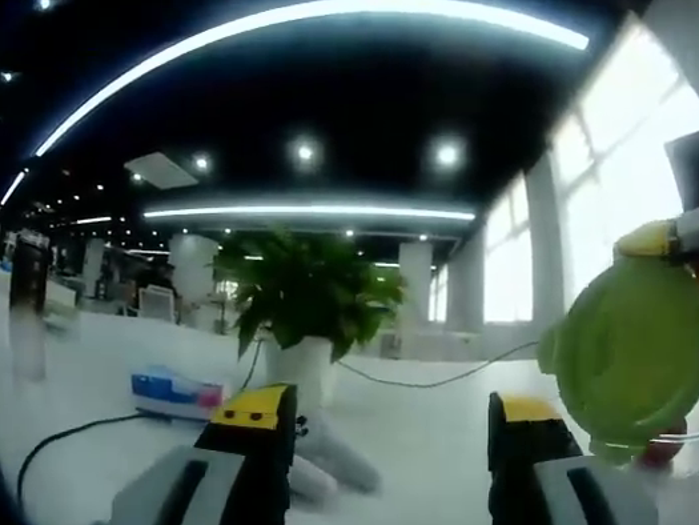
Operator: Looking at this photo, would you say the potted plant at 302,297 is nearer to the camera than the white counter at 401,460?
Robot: No.
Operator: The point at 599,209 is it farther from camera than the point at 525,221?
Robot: No.
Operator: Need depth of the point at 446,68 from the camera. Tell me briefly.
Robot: Close to 1.98m.
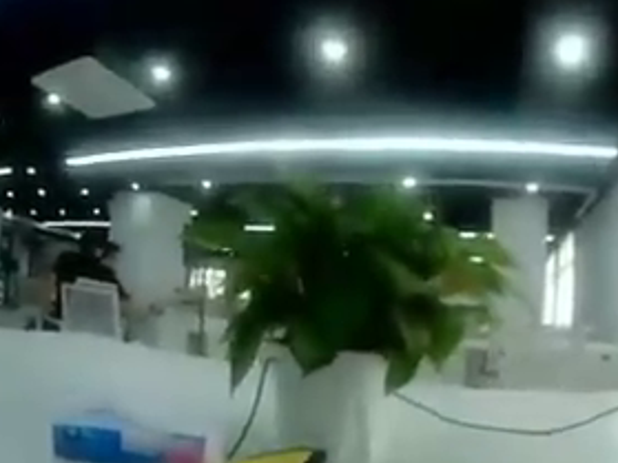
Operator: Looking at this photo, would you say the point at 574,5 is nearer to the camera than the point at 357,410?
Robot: No.
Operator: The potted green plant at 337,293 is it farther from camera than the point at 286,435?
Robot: No.
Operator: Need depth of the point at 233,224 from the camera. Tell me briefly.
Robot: Close to 0.47m.
